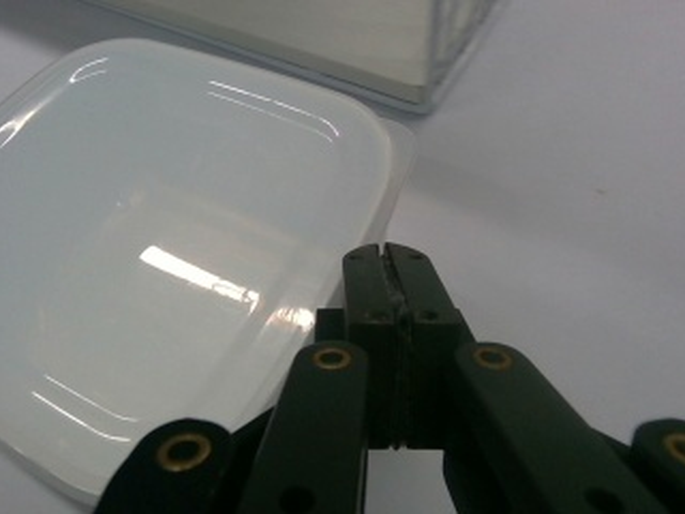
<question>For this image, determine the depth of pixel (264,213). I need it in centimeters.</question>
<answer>19.3 cm</answer>
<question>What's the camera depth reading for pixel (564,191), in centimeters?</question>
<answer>18.4 cm</answer>
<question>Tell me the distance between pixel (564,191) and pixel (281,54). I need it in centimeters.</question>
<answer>14.4 cm</answer>
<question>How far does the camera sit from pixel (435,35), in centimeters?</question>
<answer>20.6 cm</answer>
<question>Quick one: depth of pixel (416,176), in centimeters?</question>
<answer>19.4 cm</answer>
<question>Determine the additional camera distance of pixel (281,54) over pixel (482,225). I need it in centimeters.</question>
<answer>4.5 cm</answer>
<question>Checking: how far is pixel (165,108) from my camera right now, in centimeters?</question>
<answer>22.2 cm</answer>
